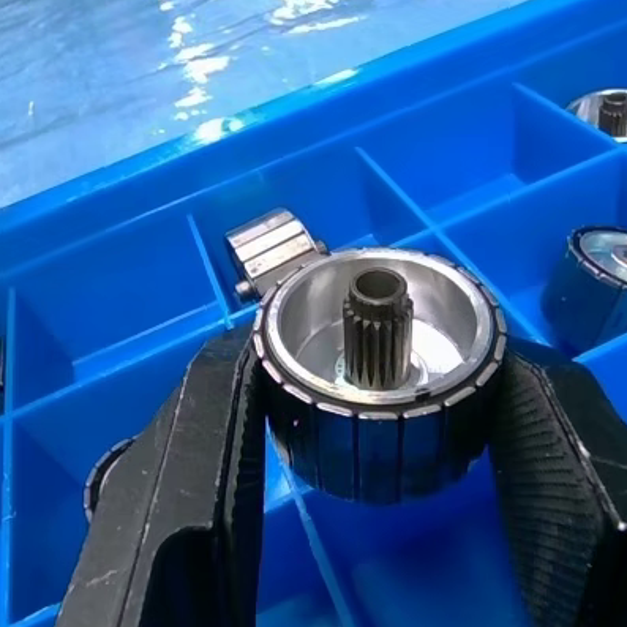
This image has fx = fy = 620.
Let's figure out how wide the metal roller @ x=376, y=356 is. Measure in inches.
1.2 inches
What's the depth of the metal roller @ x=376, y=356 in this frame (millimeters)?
81 millimeters
